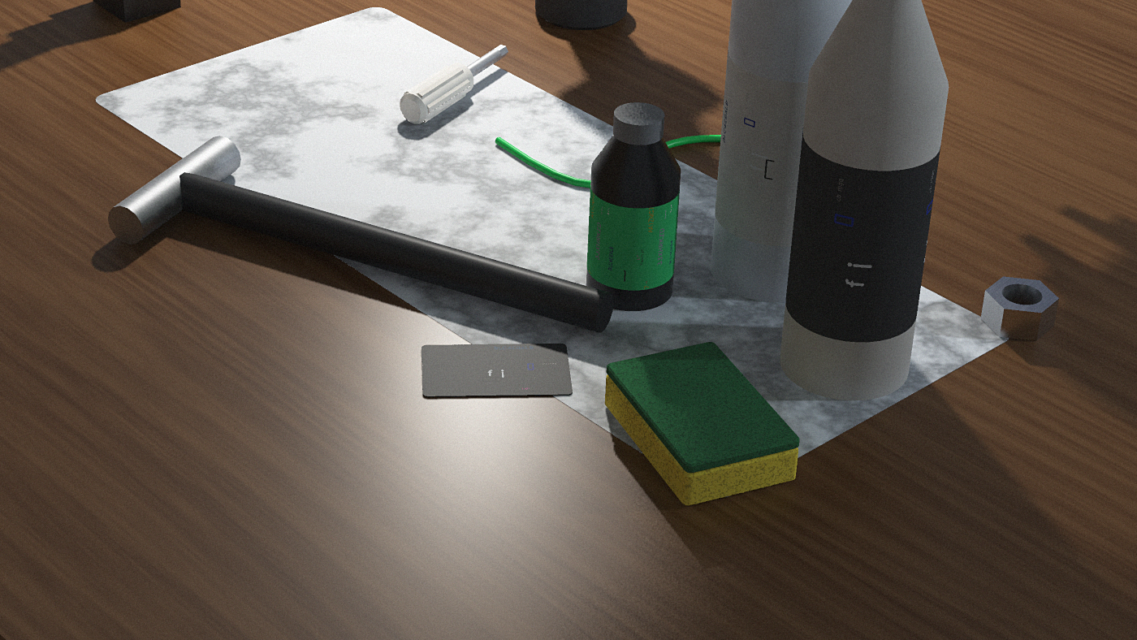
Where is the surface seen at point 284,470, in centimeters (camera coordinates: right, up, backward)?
(-15.4, -8.2, -117.6)

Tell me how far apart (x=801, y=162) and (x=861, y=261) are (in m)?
0.065

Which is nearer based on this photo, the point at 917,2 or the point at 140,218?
the point at 917,2

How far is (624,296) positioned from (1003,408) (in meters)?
0.236

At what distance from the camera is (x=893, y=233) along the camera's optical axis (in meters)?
1.194

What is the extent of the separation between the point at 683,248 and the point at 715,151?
13.9cm

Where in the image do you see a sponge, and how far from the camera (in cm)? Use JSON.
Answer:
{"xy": [701, 423], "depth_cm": 117.7}

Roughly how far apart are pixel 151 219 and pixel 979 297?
1.712ft

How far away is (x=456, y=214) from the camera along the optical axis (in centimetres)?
141.9

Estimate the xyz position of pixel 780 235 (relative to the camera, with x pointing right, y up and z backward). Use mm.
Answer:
(128, 51, -1315)

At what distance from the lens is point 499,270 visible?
51.72 inches

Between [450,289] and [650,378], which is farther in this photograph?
[450,289]

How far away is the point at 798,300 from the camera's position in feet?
4.064

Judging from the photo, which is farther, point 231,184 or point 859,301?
point 231,184

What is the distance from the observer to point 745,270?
1.334 m

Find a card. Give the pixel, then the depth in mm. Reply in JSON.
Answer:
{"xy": [495, 370], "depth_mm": 1264}

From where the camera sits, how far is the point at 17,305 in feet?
4.291

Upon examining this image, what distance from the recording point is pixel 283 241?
1.383 metres

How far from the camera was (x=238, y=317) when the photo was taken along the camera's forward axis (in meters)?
1.305
